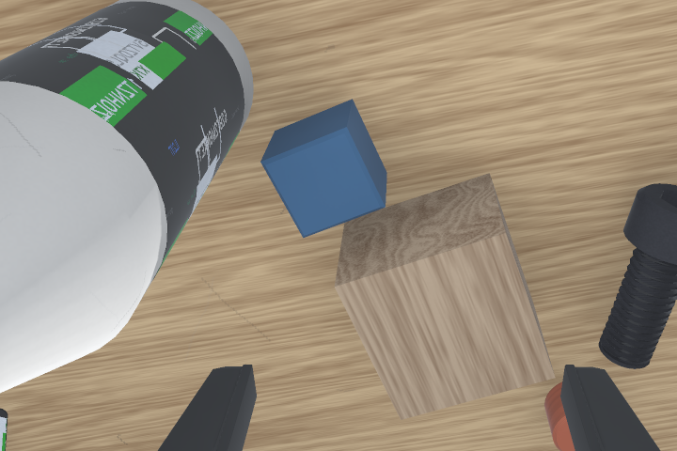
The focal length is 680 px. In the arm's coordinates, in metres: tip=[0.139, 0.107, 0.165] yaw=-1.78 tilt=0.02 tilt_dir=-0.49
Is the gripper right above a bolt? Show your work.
Bolt: at (659, 266)
Where the gripper would land: (405, 154)
Gap right in the picture: about 0.086 m
Gap up in the picture: about -0.033 m
Picture right, in the arm's axes = (cos(yaw), sin(yaw)) = (cos(-1.78), sin(-1.78)) = (-0.208, -0.978)
Picture up, in the arm's axes = (-sin(yaw), cos(yaw)) = (0.978, -0.208)
Move = gap right * picture right + gap up * picture up = 0.086 * (-0.208, -0.978) + (-0.033) * (0.978, -0.208) = (-0.050, -0.077) m
Target = tip + move = (0.139, 0.107) + (-0.050, -0.077) = (0.089, 0.030) m
Length of the move = sqrt((-0.050)^2 + (-0.077)^2) = 0.092 m
Lined up (within 0.02 m)? 0.092 >= 0.02, so no
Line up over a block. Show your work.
Block: at (326, 169)
Where the gripper would land: (405, 154)
Gap right in the picture: about -0.024 m
Gap up in the picture: about 0.007 m, ignoring height (the point only appears below the landing spot because of the viewpoint)
Picture right, in the arm's axes = (cos(yaw), sin(yaw)) = (cos(-1.78), sin(-1.78)) = (-0.208, -0.978)
Picture up, in the arm's axes = (-sin(yaw), cos(yaw)) = (0.978, -0.208)
Move = gap right * picture right + gap up * picture up = -0.024 * (-0.208, -0.978) + 0.007 * (0.978, -0.208) = (0.012, 0.022) m
Target = tip + move = (0.139, 0.107) + (0.012, 0.022) = (0.151, 0.129) m
Length of the move = sqrt(0.012^2 + 0.022^2) = 0.025 m
Lined up before moving (within 0.02 m)? 0.025 >= 0.02, so no
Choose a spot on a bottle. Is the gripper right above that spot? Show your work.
Bottle: at (105, 168)
Where the gripper would land: (405, 154)
Gap right in the picture: about -0.054 m
Gap up in the picture: about 0.042 m, ignoring height (the point only appears below the landing spot because of the viewpoint)
Picture right, in the arm's axes = (cos(yaw), sin(yaw)) = (cos(-1.78), sin(-1.78)) = (-0.208, -0.978)
Picture up, in the arm's axes = (-sin(yaw), cos(yaw)) = (0.978, -0.208)
Move = gap right * picture right + gap up * picture up = -0.054 * (-0.208, -0.978) + 0.042 * (0.978, -0.208) = (0.052, 0.044) m
Target = tip + move = (0.139, 0.107) + (0.052, 0.044) = (0.191, 0.151) m
Length of the move = sqrt(0.052^2 + 0.044^2) = 0.068 m
Lined up (within 0.02 m)? 0.068 >= 0.02, so no
